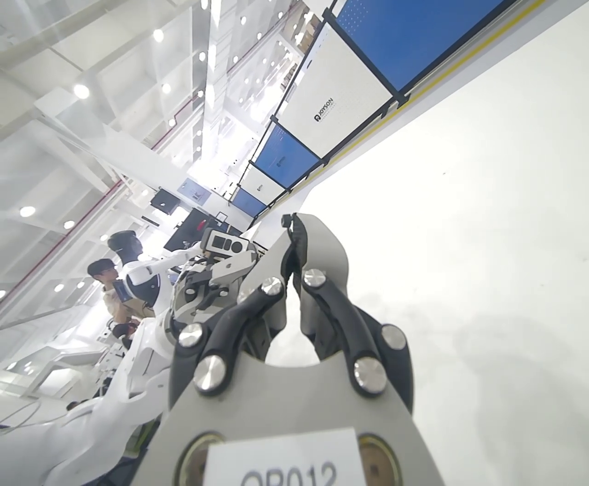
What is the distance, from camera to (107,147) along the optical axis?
4.79 meters

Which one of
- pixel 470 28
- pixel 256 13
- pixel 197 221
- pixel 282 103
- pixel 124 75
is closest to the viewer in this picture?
pixel 470 28

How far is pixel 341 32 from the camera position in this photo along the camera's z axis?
1.94 meters

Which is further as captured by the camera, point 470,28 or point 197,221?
point 197,221

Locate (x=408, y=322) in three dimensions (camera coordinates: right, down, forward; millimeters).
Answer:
(118, 99, 222)

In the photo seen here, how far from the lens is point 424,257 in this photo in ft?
0.83

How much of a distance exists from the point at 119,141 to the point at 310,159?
4.80m

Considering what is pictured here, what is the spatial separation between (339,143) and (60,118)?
5.63 metres

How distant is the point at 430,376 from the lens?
0.18m

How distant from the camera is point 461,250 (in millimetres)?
221

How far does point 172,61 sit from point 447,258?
8.02 meters

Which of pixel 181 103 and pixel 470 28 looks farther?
pixel 181 103

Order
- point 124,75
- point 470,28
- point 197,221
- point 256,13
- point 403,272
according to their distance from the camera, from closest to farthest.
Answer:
point 403,272 → point 470,28 → point 197,221 → point 124,75 → point 256,13

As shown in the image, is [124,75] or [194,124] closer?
[124,75]

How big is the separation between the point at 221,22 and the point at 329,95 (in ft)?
17.78

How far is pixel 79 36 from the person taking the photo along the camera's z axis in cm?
398.2

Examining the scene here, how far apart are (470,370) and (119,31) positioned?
7375 mm

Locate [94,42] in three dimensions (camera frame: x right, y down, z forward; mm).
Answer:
(-4255, -3904, 4217)

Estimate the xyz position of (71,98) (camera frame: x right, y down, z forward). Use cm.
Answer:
(-467.0, -270.7, 415.6)

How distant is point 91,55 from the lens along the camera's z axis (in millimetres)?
4319

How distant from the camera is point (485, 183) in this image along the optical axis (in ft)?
0.80

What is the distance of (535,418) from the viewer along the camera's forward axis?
12.3 cm

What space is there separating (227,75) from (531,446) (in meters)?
8.48
